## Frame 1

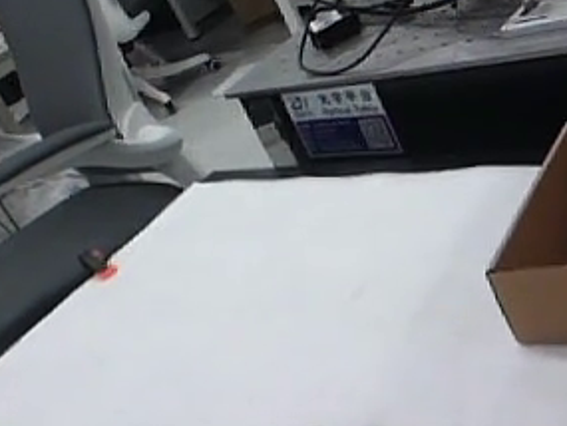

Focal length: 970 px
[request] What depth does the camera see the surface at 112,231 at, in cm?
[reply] 187.4 centimeters
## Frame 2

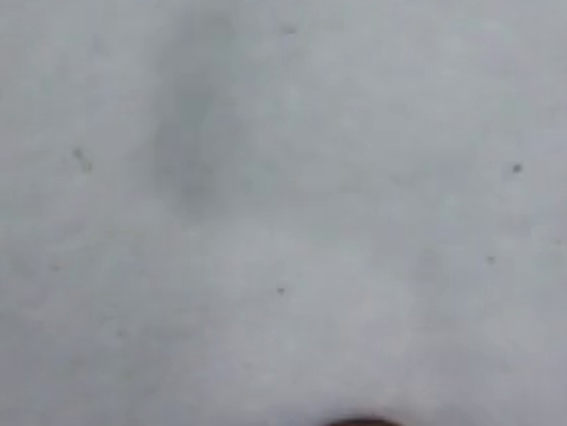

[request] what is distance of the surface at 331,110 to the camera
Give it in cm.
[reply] 10.3 centimeters
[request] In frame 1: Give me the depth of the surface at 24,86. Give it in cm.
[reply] 197.6 centimeters
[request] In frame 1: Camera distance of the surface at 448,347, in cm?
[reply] 54.5 centimeters
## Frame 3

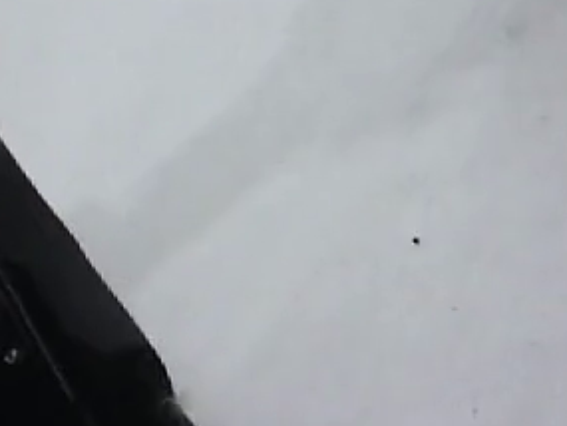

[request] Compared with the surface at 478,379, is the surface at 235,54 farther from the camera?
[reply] Yes
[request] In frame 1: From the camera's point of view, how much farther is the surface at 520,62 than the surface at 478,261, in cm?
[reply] 10.7 centimeters
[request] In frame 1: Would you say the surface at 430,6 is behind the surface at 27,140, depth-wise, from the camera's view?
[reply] No
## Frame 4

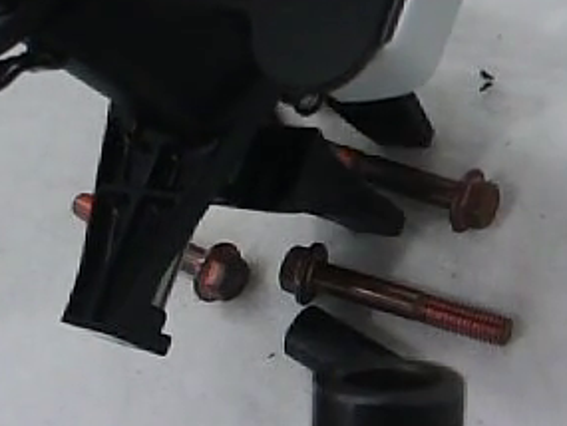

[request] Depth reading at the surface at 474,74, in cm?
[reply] 32.7 centimeters
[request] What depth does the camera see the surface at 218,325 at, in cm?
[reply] 32.6 centimeters
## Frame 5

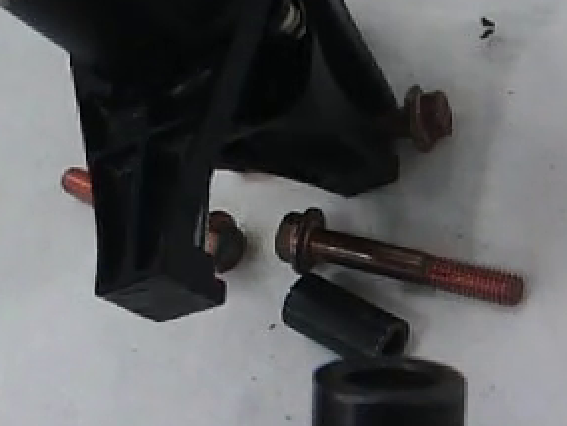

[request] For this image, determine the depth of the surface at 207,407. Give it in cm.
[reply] 29.8 centimeters
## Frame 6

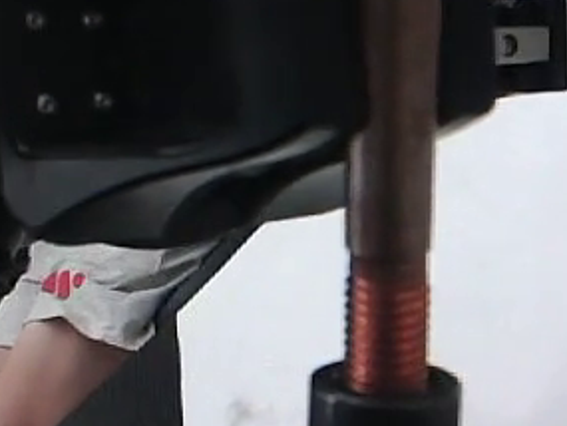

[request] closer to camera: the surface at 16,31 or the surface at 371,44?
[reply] The surface at 371,44
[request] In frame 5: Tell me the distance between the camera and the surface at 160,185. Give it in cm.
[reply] 20.8 centimeters
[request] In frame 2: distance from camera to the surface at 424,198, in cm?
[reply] 10.7 centimeters
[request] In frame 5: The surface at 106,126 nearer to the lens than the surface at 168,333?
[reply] Yes
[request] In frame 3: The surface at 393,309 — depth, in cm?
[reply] 36.1 centimeters
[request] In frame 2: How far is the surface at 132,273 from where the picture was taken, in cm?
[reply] 11.0 centimeters
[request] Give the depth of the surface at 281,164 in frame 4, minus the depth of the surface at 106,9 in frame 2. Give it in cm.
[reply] 15.2 centimeters
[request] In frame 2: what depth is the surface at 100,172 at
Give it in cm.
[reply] 10.5 centimeters
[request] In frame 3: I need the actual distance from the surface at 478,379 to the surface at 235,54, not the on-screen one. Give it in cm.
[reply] 22.2 centimeters
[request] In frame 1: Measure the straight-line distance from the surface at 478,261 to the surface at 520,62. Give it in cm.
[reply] 18.5 centimeters
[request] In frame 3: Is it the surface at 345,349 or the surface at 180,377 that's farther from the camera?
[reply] The surface at 180,377
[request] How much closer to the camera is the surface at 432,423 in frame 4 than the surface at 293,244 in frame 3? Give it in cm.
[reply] 29.6 centimeters
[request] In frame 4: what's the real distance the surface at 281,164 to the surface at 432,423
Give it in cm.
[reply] 14.3 centimeters
